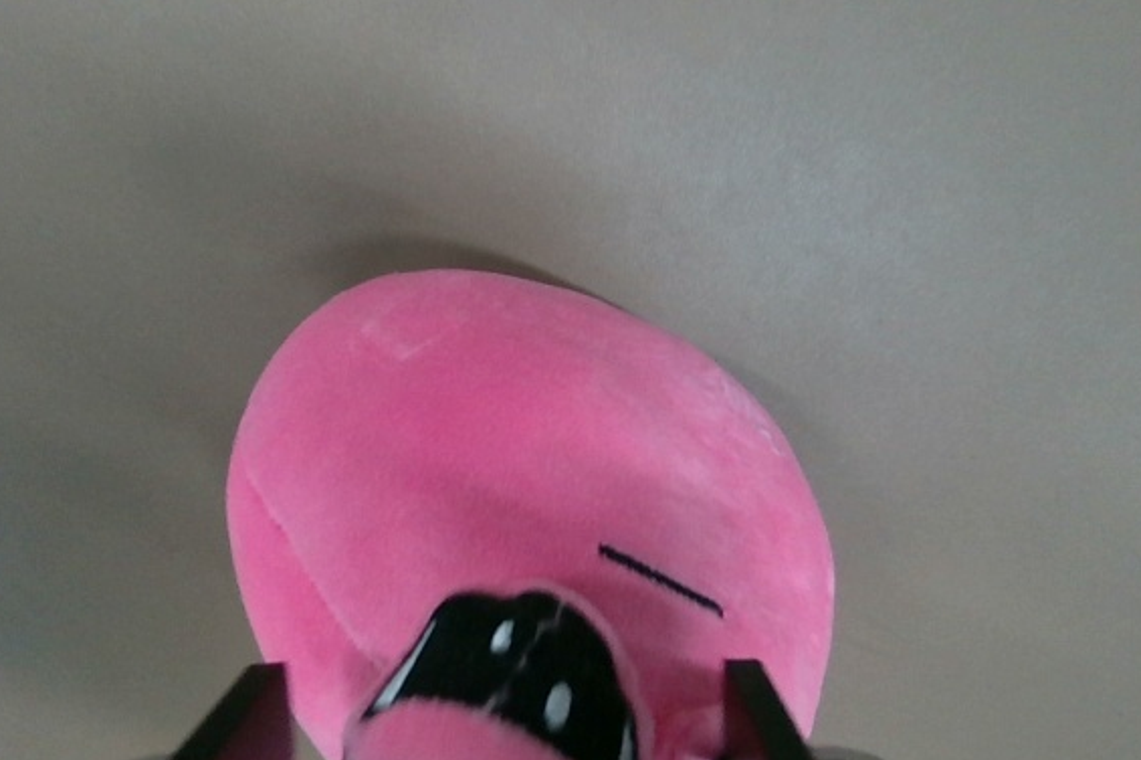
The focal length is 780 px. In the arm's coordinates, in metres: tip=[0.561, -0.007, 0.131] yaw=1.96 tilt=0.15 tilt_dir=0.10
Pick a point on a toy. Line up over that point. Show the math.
Toy: at (520, 518)
Spot straight below the gripper: (539, 471)
Error right in the image ~ 0.001 m
Error up in the image ~ 0.020 m (as if seen from straight overhead; perspective puts the point's pixel below the landing spot)
Image right, in the arm's axes = (cos(yaw), sin(yaw)) = (cos(1.96), sin(1.96)) = (-0.379, 0.925)
Image up, in the arm's axes = (-sin(yaw), cos(yaw)) = (-0.925, -0.379)
Move = error right * image right + error up * image up = 0.001 * (-0.379, 0.925) + 0.020 * (-0.925, -0.379) = (-0.019, -0.007) m
Target = tip + move = (0.561, -0.007) + (-0.019, -0.007) = (0.542, -0.014) m
Length of the move = sqrt((-0.019)**2 + (-0.007)**2) = 0.02025 m
Lined up before the move (within 0.02 m)? 0.02025 >= 0.02, so no
